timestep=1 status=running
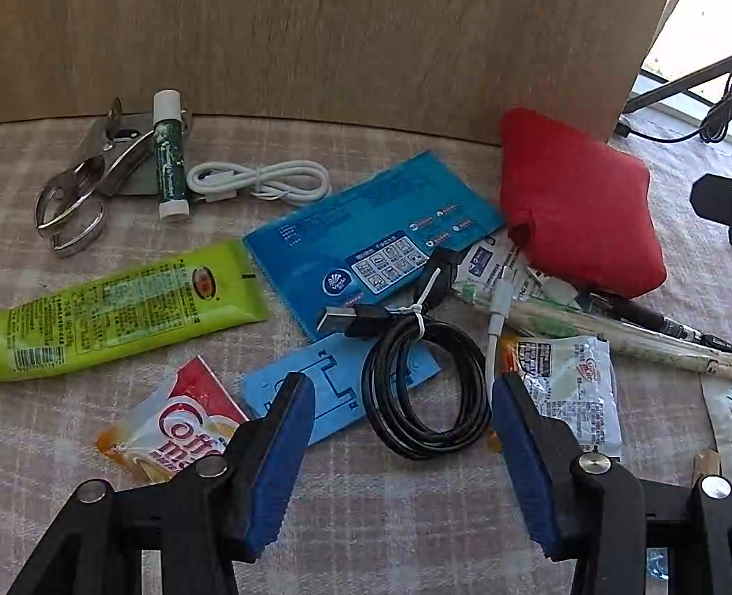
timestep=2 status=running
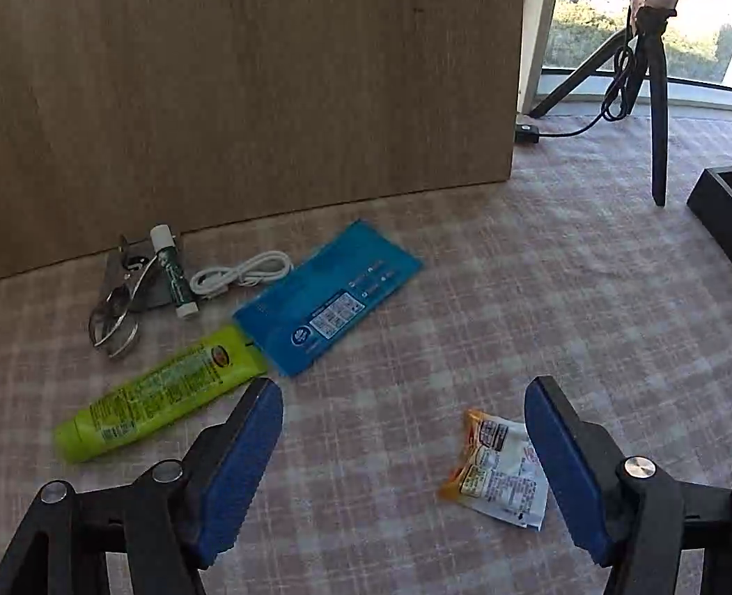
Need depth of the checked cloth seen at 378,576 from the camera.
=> 18.6 centimeters.
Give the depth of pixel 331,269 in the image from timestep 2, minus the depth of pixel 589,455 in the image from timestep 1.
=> 22.2 centimeters.
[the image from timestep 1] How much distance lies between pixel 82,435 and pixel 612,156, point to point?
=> 30.8 centimeters.
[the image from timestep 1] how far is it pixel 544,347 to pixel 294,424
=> 12.6 centimeters.
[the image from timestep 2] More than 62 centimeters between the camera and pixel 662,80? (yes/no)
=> No.
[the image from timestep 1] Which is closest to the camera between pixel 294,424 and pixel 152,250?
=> Pixel 294,424.
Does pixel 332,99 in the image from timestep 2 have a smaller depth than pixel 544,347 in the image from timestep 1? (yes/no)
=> No.
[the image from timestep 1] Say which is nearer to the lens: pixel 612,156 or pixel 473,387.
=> Pixel 473,387.
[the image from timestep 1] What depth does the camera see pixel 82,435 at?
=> 14.2 centimeters.
